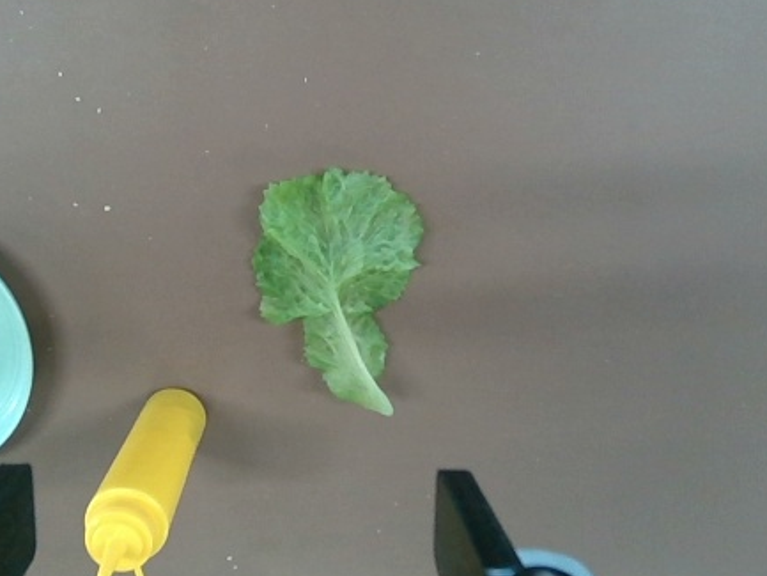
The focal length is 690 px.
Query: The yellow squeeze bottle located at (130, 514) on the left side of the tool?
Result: Yes
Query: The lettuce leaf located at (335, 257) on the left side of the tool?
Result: No
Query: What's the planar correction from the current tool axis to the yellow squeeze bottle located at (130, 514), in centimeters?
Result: Left by 7.1 cm, then down by 11.3 cm
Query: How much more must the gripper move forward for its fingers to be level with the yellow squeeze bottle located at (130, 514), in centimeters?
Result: 19.1 cm
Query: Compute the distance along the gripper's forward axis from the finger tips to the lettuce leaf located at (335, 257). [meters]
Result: 0.299 m
